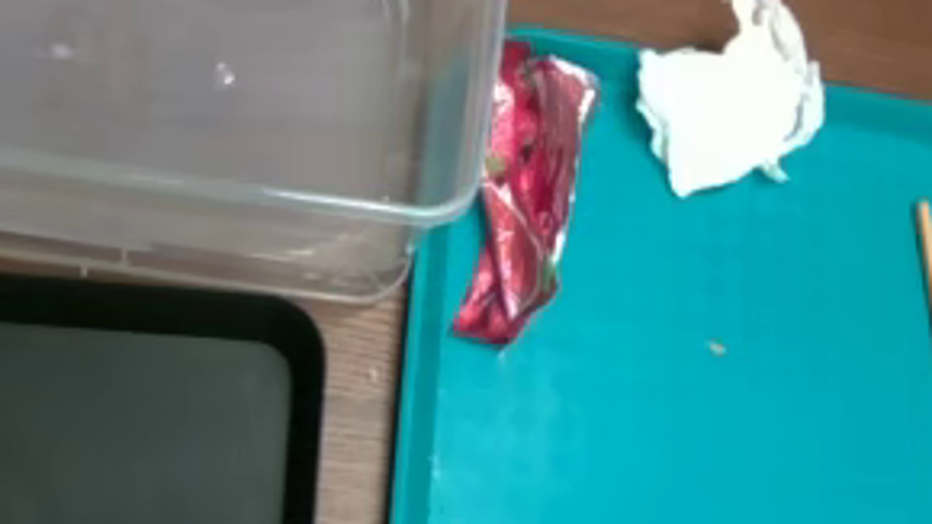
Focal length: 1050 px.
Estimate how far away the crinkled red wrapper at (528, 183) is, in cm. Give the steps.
True size ≈ 12.8 cm
Opposite edges: (499, 341), (552, 60)
Size in pixels = √((552 − 499)² + (341 − 60)²) = 286 px
Depth = focal length × true size / size in pixels = 1050 × 12.8 / 286 = 47.0 cm
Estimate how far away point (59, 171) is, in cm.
33.3
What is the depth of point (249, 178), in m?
0.447
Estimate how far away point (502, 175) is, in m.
0.462
